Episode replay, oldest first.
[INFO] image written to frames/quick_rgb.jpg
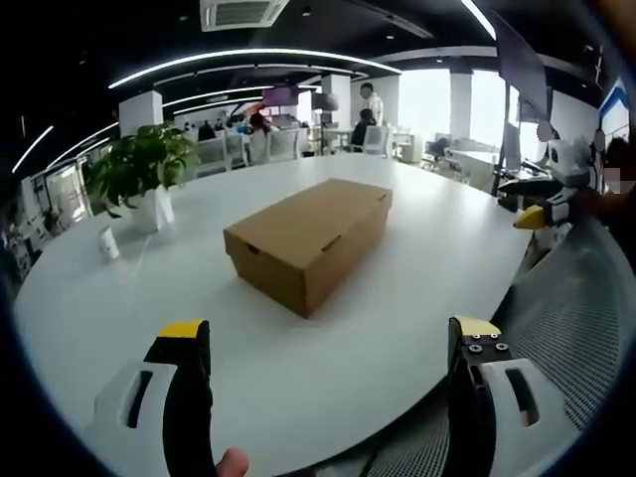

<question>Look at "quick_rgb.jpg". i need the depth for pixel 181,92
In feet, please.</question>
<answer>12.4 feet.</answer>
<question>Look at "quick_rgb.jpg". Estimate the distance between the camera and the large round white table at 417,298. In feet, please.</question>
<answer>0.9 feet.</answer>
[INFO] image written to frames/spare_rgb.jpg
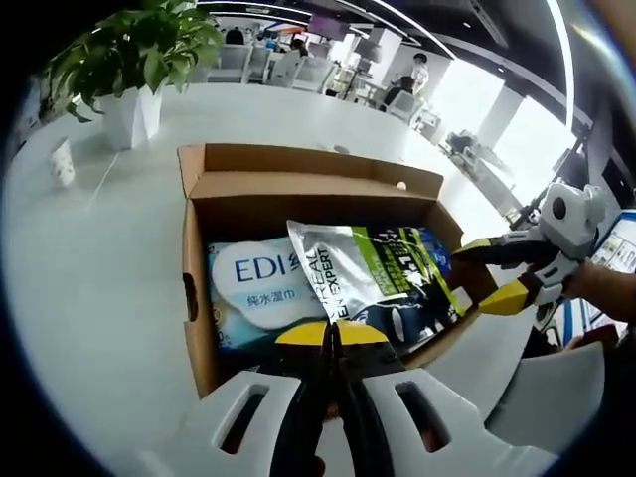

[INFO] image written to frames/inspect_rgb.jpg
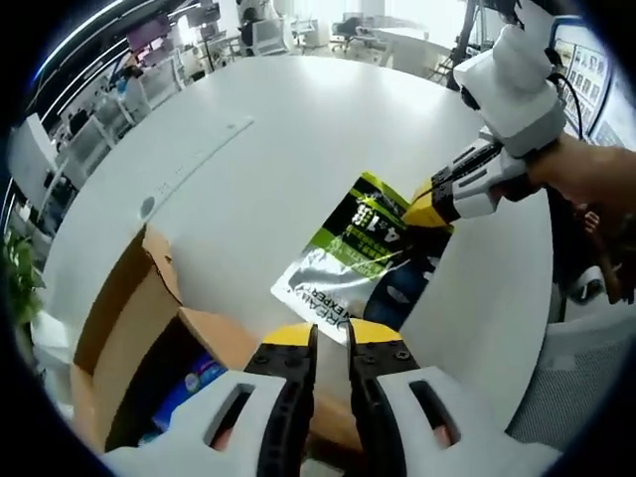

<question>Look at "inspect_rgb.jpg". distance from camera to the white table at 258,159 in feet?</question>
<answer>0.9 feet.</answer>
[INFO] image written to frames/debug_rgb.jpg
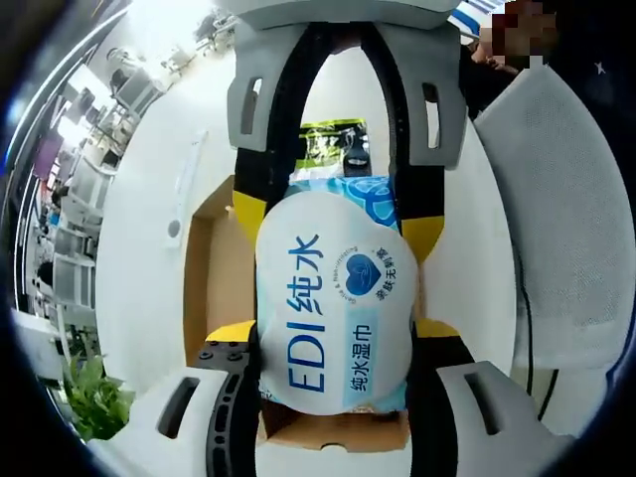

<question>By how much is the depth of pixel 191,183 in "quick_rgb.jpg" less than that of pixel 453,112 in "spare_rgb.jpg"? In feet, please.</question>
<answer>9.5 feet.</answer>
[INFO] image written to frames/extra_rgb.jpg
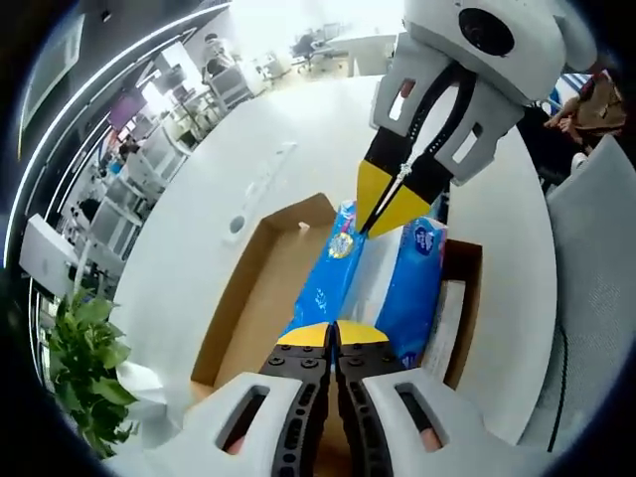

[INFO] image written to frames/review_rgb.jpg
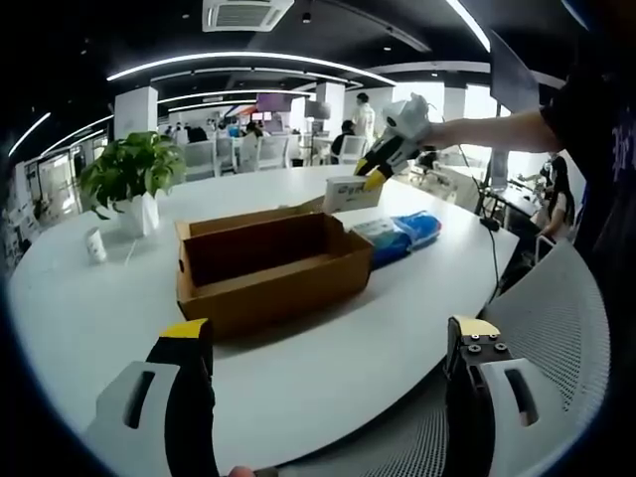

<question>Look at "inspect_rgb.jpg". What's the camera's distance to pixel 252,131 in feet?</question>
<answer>1.0 feet.</answer>
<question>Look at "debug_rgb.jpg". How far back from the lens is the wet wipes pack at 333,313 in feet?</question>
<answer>0.3 feet.</answer>
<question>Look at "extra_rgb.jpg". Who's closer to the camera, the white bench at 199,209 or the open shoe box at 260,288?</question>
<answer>The open shoe box.</answer>
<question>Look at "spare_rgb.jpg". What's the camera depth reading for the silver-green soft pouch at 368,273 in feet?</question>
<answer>0.5 feet.</answer>
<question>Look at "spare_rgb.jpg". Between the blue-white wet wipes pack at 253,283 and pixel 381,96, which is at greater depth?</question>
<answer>Pixel 381,96.</answer>
